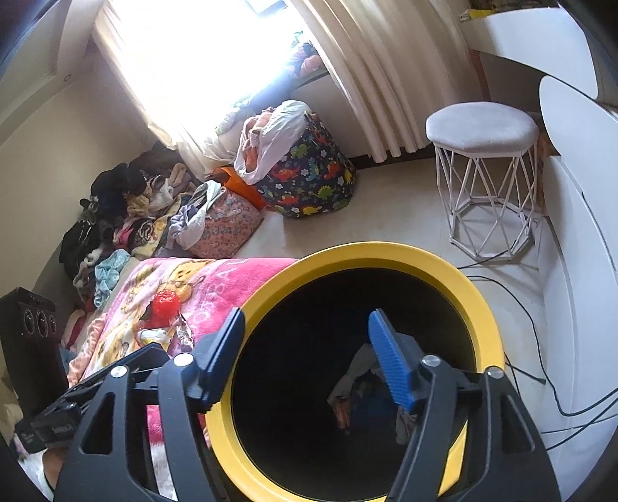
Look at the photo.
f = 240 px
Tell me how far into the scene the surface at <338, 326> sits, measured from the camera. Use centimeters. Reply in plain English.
From the viewpoint of this photo, the surface at <338, 326> is 30.7 cm away.
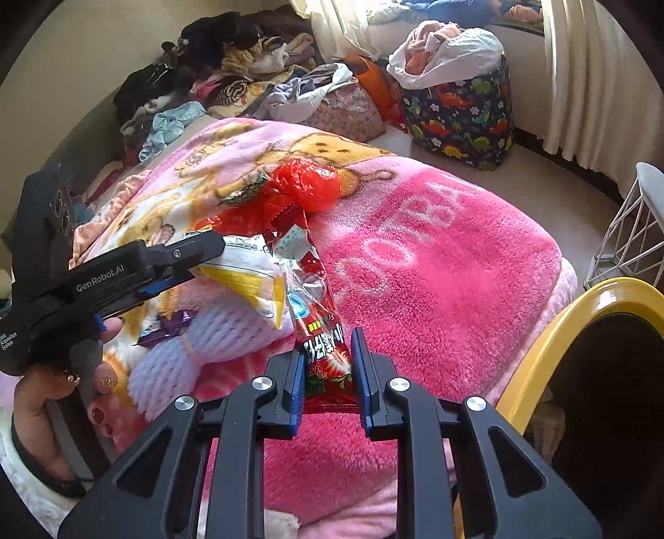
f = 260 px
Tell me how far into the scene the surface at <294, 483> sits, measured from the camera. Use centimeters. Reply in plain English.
From the viewpoint of this photo, the surface at <294, 483> is 11.4 cm away.
